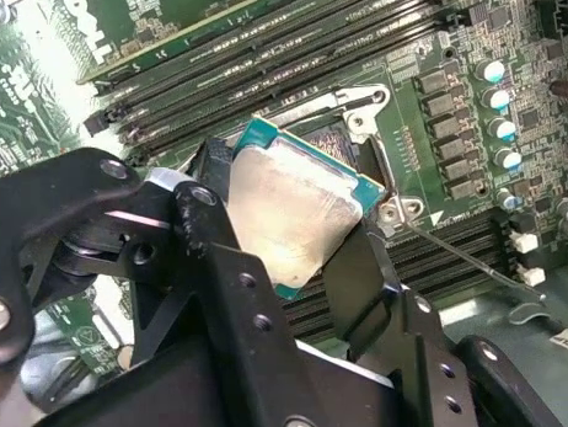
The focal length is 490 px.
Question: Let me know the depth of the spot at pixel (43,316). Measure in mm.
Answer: 260 mm

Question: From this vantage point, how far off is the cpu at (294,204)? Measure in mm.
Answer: 143 mm

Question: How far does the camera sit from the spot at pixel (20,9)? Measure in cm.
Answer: 18.6 cm

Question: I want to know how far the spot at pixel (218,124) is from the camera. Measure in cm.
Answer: 20.8 cm

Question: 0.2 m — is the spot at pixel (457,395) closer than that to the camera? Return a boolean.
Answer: true

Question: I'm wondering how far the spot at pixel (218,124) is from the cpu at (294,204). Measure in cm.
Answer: 8.0 cm

